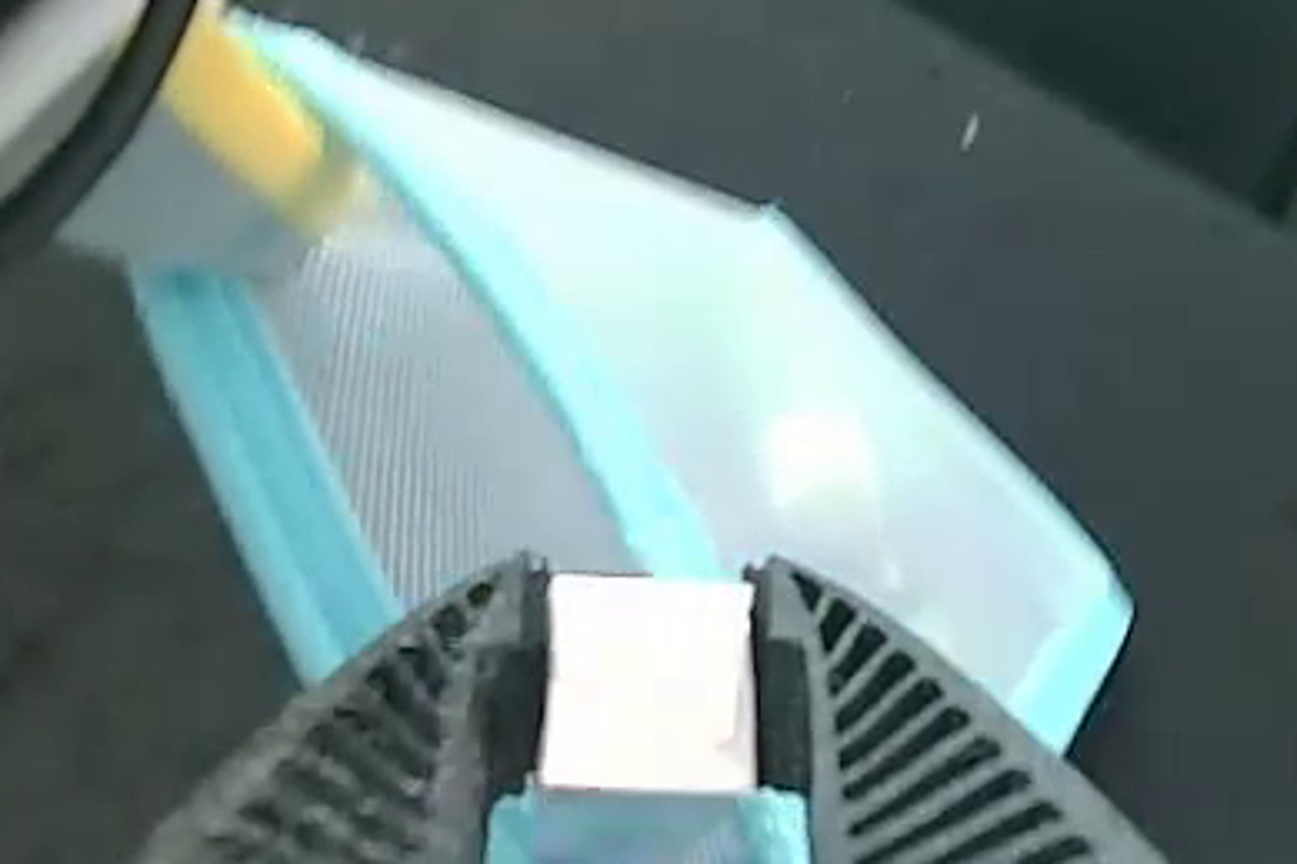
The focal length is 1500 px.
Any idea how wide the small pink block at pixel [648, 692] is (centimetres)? About 1.7 cm
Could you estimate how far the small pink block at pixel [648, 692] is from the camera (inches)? About 4.9 in
